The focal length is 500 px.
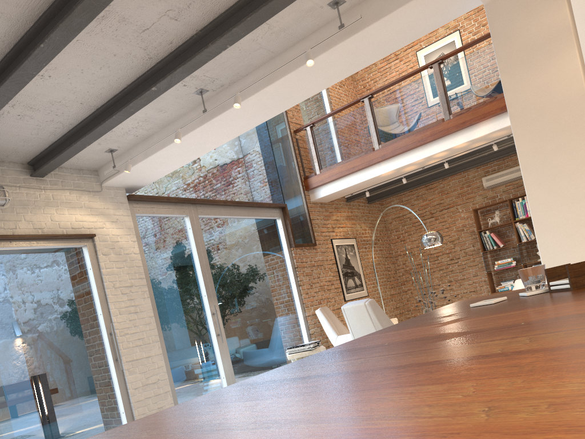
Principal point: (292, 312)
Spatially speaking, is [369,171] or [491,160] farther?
[491,160]

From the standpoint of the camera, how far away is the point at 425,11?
3.45 metres

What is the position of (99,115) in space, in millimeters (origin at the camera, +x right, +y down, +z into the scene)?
(-1632, -1659, 4204)

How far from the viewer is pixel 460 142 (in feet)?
23.7

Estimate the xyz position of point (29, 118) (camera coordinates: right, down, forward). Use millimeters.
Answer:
(-2136, -1576, 4052)

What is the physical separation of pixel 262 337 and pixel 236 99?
155 inches

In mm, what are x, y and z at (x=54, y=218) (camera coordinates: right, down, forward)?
(-2399, -945, 5022)

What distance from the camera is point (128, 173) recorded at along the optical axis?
533 cm

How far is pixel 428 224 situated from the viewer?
1061 centimetres

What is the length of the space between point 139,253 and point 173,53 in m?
2.67

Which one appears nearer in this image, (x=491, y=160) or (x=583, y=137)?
(x=583, y=137)

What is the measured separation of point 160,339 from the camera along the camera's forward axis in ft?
19.1

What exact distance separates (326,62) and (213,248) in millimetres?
3469

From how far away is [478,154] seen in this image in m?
8.30

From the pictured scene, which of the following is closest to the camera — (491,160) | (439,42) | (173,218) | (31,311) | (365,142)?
(31,311)

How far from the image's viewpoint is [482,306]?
1738mm

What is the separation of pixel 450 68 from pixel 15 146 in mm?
5815

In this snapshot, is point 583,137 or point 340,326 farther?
point 340,326

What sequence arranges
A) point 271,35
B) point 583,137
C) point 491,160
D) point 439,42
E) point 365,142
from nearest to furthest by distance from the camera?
point 583,137 → point 271,35 → point 365,142 → point 491,160 → point 439,42

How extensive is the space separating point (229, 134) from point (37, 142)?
1.73 metres

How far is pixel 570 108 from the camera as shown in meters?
3.09

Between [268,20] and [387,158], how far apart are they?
15.5 ft

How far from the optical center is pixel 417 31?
3697mm
